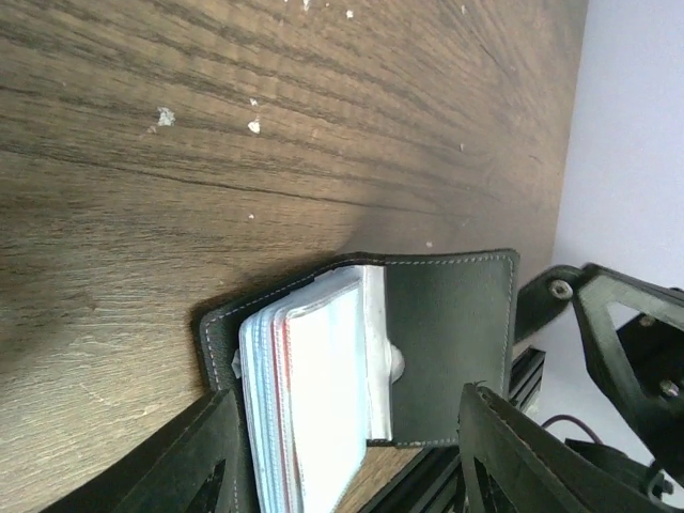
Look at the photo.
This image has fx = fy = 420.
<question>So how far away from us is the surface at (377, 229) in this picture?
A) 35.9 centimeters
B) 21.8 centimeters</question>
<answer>B) 21.8 centimeters</answer>
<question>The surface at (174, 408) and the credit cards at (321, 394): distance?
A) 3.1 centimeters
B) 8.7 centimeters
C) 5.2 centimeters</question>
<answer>C) 5.2 centimeters</answer>
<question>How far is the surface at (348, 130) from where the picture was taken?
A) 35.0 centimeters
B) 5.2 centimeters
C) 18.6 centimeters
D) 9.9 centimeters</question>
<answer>C) 18.6 centimeters</answer>
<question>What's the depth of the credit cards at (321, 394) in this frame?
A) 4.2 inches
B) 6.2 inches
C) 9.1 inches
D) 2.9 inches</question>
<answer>B) 6.2 inches</answer>
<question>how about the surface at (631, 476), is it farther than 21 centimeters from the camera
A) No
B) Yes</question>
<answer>B) Yes</answer>
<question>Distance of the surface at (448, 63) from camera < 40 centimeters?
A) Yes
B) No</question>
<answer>A) Yes</answer>
